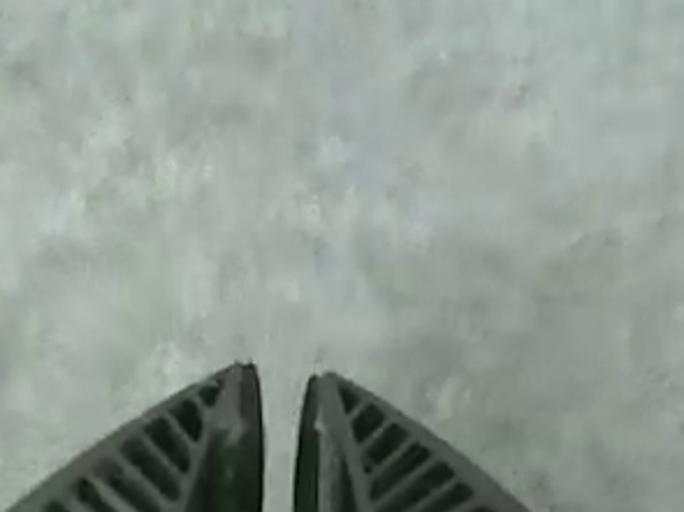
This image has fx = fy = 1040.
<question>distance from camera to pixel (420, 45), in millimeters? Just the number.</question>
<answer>298</answer>
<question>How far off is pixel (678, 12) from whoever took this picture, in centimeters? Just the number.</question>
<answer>30.9</answer>
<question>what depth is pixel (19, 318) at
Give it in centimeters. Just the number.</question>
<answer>24.8</answer>
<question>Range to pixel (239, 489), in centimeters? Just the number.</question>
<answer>12.1</answer>
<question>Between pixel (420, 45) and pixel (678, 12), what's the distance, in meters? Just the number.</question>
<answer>0.079</answer>
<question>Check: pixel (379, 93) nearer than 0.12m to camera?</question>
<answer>No</answer>
